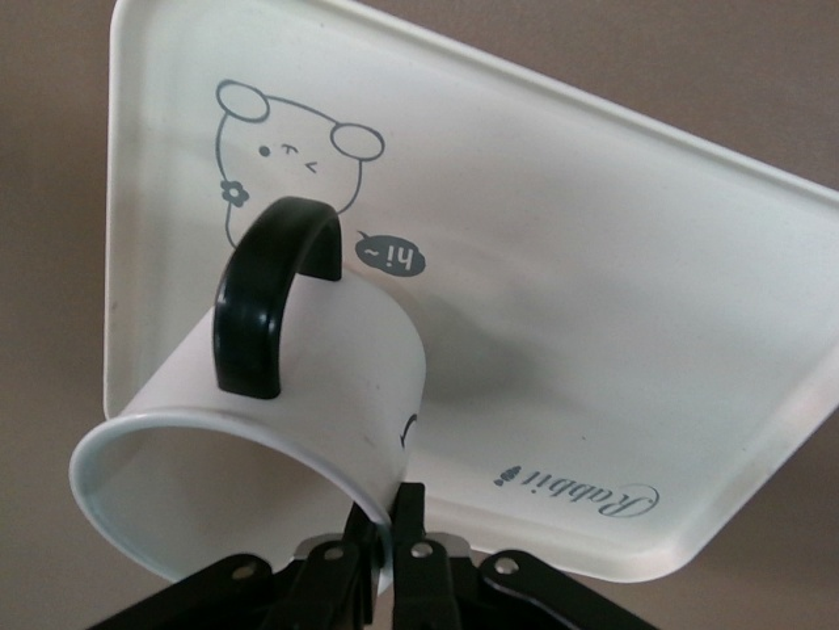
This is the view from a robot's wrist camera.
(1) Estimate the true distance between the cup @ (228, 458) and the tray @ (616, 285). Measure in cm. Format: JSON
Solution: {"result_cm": 16.6}
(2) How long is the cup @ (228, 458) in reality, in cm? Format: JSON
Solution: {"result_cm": 11.7}
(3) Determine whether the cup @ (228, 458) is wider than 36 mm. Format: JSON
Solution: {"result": true}
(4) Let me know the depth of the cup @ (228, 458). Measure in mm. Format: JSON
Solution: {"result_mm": 192}
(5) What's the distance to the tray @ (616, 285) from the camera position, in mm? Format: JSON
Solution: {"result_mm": 203}
